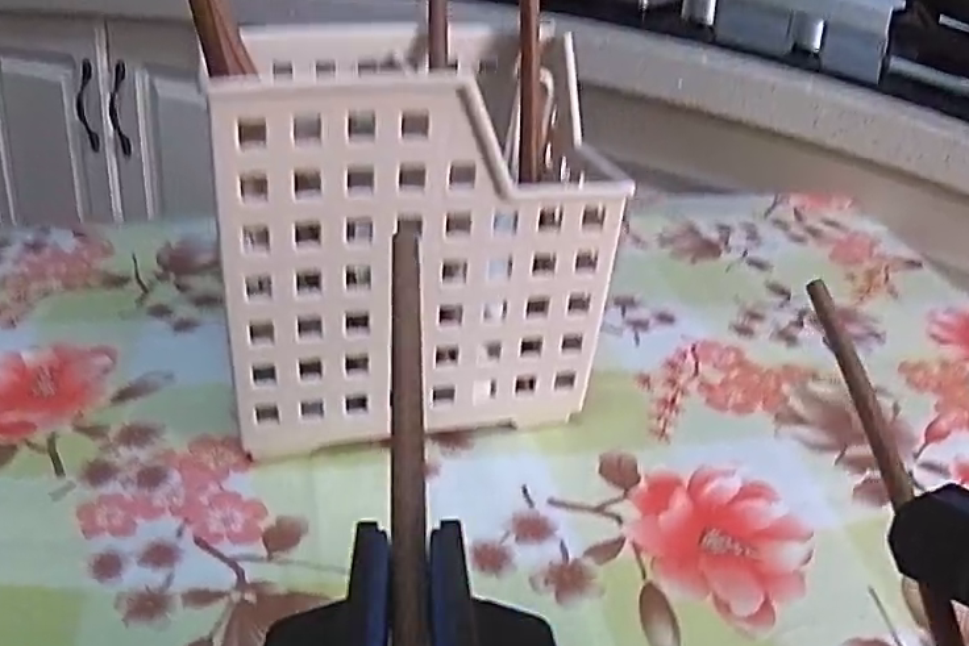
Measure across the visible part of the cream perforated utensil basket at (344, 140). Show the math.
True span ≈ 14.0 cm
Edges: (220, 246), (624, 206)
Apparent span = √((624 − 220)² + (246 − 206)²) = 406 px
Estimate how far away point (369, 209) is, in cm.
25.9
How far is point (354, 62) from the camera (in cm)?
30.4
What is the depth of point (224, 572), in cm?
26.0
